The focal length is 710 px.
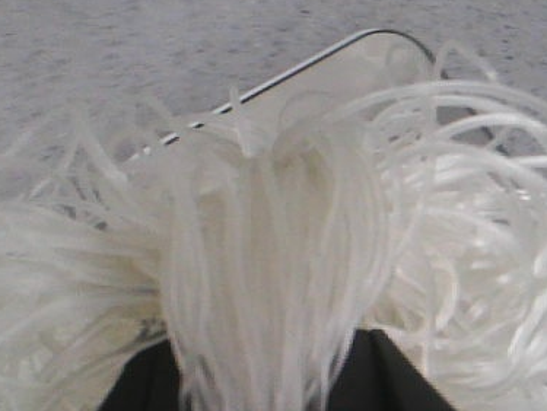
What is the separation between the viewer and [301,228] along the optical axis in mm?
110

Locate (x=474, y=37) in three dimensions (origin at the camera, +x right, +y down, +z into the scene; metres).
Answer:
(0.100, -0.083, 0.359)

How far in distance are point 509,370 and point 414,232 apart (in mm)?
42

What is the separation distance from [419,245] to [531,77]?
227mm

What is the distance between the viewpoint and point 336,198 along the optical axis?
0.116m

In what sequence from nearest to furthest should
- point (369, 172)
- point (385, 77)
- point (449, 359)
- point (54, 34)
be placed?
point (369, 172)
point (449, 359)
point (385, 77)
point (54, 34)

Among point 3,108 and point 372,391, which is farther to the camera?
point 3,108

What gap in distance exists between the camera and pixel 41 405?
156 mm

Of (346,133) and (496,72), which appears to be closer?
(346,133)

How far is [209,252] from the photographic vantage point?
4.28 inches

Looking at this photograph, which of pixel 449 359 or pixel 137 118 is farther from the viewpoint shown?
pixel 137 118

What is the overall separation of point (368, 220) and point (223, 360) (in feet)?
0.118

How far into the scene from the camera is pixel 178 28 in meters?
0.340

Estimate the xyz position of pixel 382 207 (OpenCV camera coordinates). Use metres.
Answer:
(0.019, 0.000, 0.123)

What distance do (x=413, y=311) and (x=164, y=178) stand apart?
0.063m

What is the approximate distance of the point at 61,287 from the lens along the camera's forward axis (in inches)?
6.23

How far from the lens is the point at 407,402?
9.0 centimetres

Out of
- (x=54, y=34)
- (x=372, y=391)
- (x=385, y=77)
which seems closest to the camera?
(x=372, y=391)

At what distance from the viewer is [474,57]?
353 millimetres

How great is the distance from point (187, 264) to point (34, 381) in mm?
71

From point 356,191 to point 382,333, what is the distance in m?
0.024

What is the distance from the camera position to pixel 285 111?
31.4cm

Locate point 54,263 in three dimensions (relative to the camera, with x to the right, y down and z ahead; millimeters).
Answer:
(-49, 13, 159)
